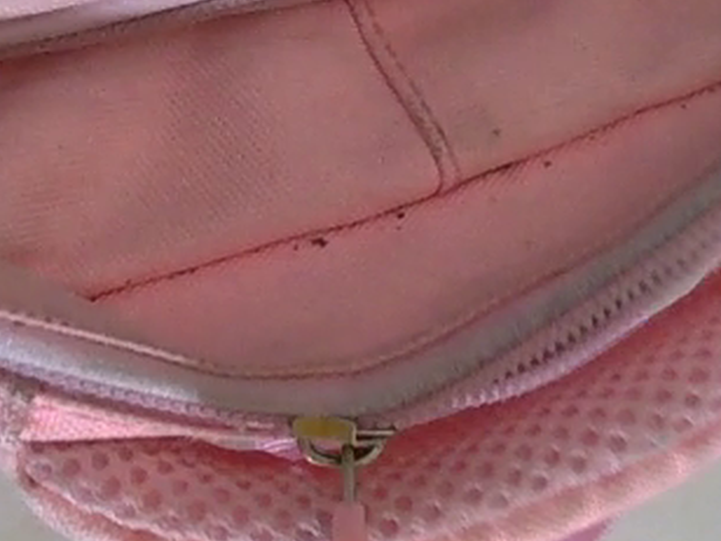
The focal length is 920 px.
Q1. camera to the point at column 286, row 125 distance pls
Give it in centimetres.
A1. The point at column 286, row 125 sits about 14.9 cm away.

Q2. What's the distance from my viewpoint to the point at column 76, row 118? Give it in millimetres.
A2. Roughly 144 mm from the viewpoint.

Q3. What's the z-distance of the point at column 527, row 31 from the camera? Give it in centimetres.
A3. Its depth is about 16.0 cm.

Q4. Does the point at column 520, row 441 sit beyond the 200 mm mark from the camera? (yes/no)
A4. No.

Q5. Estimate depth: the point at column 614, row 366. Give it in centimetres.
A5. 13.1 cm from the camera.

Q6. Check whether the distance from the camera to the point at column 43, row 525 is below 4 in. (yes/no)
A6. No.

